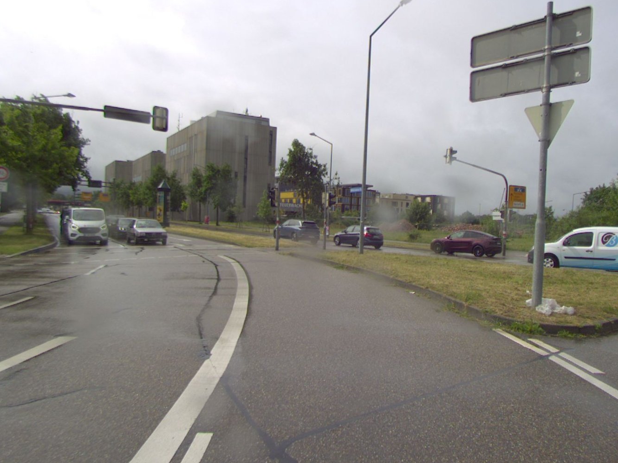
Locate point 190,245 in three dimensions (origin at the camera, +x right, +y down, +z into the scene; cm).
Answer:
(-647, 73, 2545)

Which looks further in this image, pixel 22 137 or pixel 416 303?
pixel 22 137

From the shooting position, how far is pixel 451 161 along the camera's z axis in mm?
26588

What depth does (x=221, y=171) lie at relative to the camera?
76.1 meters

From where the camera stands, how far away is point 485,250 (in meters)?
28.3

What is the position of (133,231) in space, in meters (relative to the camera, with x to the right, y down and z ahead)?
(-9.95, 0.00, 26.42)

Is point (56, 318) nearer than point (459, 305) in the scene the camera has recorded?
Yes

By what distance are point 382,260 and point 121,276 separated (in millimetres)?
8422

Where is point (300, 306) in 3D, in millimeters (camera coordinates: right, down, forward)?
(-144, 1299, 8278)

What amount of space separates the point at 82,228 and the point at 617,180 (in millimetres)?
37451

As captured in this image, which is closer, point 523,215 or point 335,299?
point 335,299

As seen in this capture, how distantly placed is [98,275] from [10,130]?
21.6 meters

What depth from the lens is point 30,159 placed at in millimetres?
29232

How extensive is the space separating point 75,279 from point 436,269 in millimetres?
9713

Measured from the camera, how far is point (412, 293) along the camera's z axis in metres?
9.90

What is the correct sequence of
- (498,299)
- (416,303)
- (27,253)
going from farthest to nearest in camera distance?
(27,253) > (416,303) > (498,299)

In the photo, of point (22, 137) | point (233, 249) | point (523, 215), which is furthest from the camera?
point (523, 215)

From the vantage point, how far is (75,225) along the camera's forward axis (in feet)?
82.6

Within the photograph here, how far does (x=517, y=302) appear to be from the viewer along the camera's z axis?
8.00 metres

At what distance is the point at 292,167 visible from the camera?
4943cm

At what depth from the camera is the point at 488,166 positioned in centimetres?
2947

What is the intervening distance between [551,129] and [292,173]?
140ft

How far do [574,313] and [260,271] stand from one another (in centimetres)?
884
